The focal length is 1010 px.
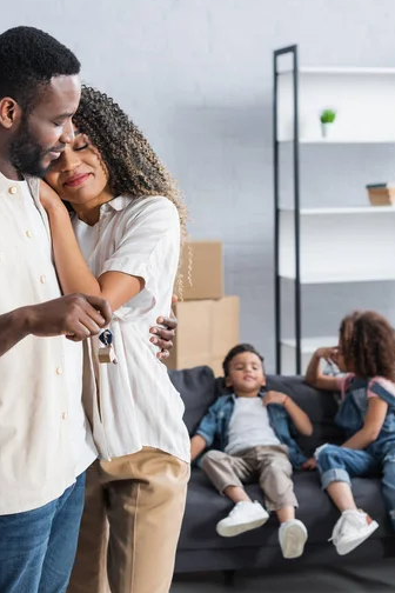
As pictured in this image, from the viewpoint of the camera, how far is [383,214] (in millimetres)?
5326

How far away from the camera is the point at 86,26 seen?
4950 millimetres

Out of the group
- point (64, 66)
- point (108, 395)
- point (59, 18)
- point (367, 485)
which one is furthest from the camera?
point (59, 18)

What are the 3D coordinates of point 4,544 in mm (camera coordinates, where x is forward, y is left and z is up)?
(1418, 271, -347)

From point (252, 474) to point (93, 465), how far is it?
1622 mm

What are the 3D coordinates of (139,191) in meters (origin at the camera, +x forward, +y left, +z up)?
(1.85, 0.11, 0.19)

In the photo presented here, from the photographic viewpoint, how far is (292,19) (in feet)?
17.3

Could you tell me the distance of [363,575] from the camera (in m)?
3.45

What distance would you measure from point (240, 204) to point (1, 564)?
399 cm

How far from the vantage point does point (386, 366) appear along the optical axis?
11.8ft

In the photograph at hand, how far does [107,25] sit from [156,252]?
3473 millimetres

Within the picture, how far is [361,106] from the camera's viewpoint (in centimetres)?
522

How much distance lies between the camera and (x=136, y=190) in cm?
185

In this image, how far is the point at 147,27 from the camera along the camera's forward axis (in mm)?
5051

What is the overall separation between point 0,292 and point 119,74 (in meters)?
3.78

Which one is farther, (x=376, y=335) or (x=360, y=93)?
(x=360, y=93)

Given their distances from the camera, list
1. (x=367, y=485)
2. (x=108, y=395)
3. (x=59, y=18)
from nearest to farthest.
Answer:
(x=108, y=395)
(x=367, y=485)
(x=59, y=18)

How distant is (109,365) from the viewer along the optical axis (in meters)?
1.78

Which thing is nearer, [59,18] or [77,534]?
[77,534]

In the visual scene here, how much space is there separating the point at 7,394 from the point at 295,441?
2355 millimetres

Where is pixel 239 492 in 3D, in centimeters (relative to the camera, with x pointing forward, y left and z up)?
(320, -13, -62)

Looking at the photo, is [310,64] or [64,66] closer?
[64,66]

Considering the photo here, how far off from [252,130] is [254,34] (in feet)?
1.61
